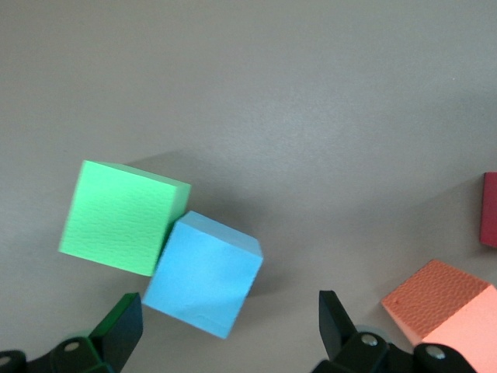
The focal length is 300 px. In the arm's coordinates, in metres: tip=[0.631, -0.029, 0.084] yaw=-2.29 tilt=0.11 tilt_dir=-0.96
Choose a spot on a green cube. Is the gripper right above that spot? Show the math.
Green cube: at (126, 207)
Spot straight below the gripper: (232, 279)
Gap right in the picture ~ -0.066 m
Gap up in the picture ~ 0.048 m
Picture right, in the arm's axes = (cos(yaw), sin(yaw)) = (cos(-2.29), sin(-2.29)) = (-0.659, -0.752)
Picture up, in the arm's axes = (-sin(yaw), cos(yaw)) = (0.752, -0.659)
Move = gap right * picture right + gap up * picture up = -0.066 * (-0.659, -0.752) + 0.048 * (0.752, -0.659) = (0.080, 0.018) m
Target = tip + move = (0.631, -0.029) + (0.080, 0.018) = (0.711, -0.011) m
Distance to move = sqrt(0.080**2 + 0.018**2) = 0.082 m
Lined up (within 0.02 m)? 0.082 >= 0.02, so no
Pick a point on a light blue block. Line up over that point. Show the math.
Light blue block: at (210, 263)
Spot straight below the gripper: (232, 279)
Gap right in the picture ~ -0.014 m
Gap up in the picture ~ 0.010 m
Picture right, in the arm's axes = (cos(yaw), sin(yaw)) = (cos(-2.29), sin(-2.29)) = (-0.659, -0.752)
Picture up, in the arm's axes = (-sin(yaw), cos(yaw)) = (0.752, -0.659)
Move = gap right * picture right + gap up * picture up = -0.014 * (-0.659, -0.752) + 0.010 * (0.752, -0.659) = (0.017, 0.004) m
Target = tip + move = (0.631, -0.029) + (0.017, 0.004) = (0.648, -0.025) m
Distance to move = sqrt(0.017**2 + 0.004**2) = 0.017 m
Lined up to begin with (within 0.02 m)? 0.017 < 0.02, so yes
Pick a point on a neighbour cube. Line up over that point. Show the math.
Neighbour cube: at (444, 306)
Spot straight below the gripper: (232, 279)
Gap right in the picture ~ 0.147 m
Gap up in the picture ~ -0.025 m
Picture right, in the arm's axes = (cos(yaw), sin(yaw)) = (cos(-2.29), sin(-2.29)) = (-0.659, -0.752)
Picture up, in the arm's axes = (-sin(yaw), cos(yaw)) = (0.752, -0.659)
Move = gap right * picture right + gap up * picture up = 0.147 * (-0.659, -0.752) + (-0.025) * (0.752, -0.659) = (-0.116, -0.094) m
Target = tip + move = (0.631, -0.029) + (-0.116, -0.094) = (0.515, -0.123) m
Distance to move = sqrt((-0.116)**2 + (-0.094)**2) = 0.149 m
Lined up to begin with (within 0.02 m)? 0.149 >= 0.02, so no
